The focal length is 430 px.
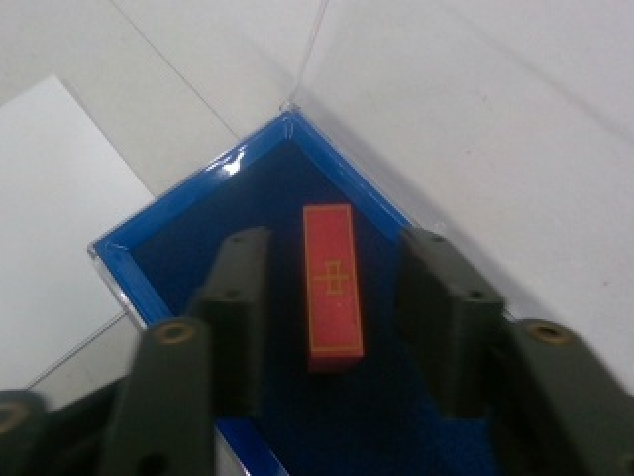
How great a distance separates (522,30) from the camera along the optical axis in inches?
7.36

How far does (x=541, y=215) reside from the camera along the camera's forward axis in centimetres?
15.6

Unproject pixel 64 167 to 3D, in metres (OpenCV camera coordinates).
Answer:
(-0.098, -0.027, 0.162)

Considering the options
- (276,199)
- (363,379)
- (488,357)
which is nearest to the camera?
(488,357)

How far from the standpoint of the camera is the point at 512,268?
0.490 ft

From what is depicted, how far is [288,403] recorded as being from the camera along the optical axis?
4.63 inches

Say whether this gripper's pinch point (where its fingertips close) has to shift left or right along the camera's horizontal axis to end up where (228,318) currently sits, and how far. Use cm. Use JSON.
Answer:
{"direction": "left", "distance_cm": 1.8}

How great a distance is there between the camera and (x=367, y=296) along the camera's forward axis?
0.426 ft

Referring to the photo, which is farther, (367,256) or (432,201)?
(432,201)

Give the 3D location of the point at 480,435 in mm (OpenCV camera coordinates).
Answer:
(43, 52, 116)

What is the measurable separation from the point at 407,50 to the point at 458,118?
3.8 centimetres

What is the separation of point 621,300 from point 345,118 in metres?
0.114

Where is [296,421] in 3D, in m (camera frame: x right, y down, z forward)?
(-0.006, 0.050, 0.116)

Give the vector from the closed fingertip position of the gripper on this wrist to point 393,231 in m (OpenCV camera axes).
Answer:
(0.021, -0.009, 0.023)

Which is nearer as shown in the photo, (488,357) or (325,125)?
(488,357)

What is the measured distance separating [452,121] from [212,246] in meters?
0.104

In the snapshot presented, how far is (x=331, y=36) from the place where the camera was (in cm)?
18.7

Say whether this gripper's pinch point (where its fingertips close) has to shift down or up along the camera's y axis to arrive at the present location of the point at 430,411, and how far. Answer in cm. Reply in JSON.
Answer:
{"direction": "down", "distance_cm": 4.1}

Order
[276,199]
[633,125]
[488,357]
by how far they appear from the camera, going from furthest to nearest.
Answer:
[633,125] → [276,199] → [488,357]

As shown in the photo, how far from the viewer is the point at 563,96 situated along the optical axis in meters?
0.174

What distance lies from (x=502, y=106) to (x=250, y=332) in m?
0.148

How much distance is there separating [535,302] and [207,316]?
0.117 metres

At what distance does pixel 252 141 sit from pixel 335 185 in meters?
0.033

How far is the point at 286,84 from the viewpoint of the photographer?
6.98 inches

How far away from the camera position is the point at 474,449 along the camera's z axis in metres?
0.115

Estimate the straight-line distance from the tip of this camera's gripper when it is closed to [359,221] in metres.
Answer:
0.031

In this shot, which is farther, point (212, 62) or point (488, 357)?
point (212, 62)
